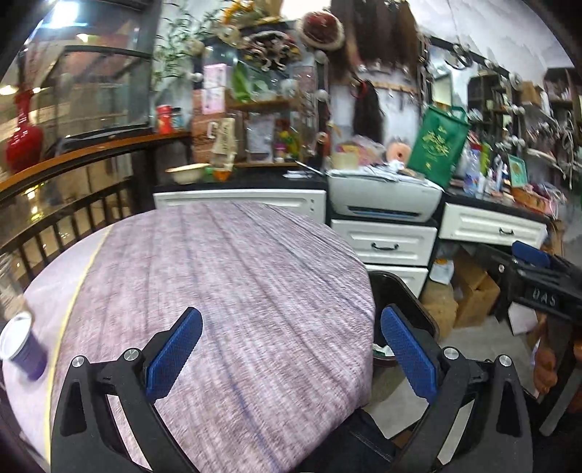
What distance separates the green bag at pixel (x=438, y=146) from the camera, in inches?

26.7

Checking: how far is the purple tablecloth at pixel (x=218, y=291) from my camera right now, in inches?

11.5

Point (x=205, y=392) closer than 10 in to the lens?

yes

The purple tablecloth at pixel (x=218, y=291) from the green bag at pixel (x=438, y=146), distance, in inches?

35.5

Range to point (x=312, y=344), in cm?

21.3

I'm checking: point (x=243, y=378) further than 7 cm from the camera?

yes

